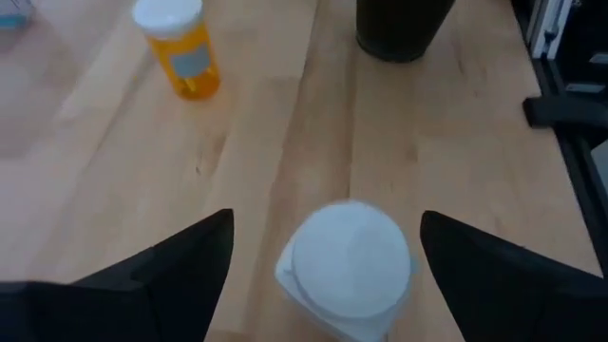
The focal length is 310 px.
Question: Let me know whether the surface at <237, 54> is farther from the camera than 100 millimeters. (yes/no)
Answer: yes

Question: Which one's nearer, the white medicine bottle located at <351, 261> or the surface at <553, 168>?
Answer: That would be the white medicine bottle located at <351, 261>.

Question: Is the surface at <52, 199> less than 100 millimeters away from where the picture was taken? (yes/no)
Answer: no

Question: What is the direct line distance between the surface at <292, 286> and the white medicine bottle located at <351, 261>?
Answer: Close to 30 millimeters.

